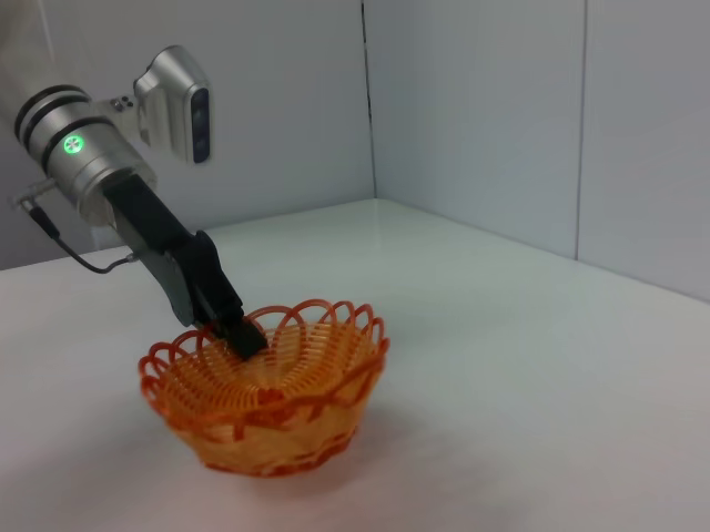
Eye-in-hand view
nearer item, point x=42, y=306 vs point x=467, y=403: point x=467, y=403
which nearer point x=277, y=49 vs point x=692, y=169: point x=692, y=169
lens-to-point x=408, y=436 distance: 0.40 meters
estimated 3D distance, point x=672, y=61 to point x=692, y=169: 0.08 meters
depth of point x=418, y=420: 0.41 meters
